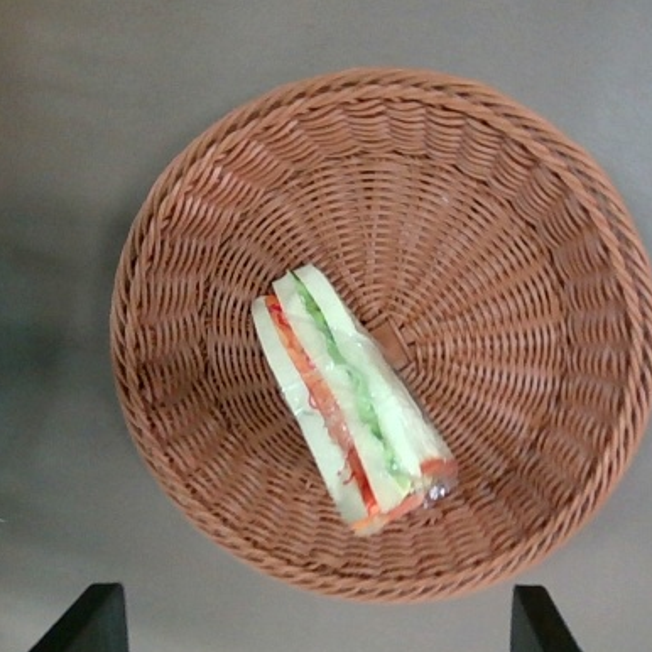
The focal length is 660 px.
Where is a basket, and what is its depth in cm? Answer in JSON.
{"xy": [467, 230], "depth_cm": 36.5}
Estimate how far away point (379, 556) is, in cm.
40.3
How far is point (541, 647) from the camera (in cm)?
11.9
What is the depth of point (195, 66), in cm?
36.3
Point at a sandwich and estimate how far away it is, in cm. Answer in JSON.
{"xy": [385, 463], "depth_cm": 30.0}
